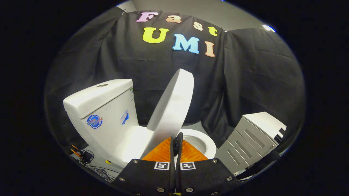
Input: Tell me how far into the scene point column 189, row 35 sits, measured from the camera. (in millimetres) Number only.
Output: 880
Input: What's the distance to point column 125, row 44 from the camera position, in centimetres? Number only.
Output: 68.4
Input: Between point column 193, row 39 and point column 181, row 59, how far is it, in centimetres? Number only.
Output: 43.1
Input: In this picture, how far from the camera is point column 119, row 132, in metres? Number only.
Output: 0.253
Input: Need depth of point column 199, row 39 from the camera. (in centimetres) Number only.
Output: 93.2
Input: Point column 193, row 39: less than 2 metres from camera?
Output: yes
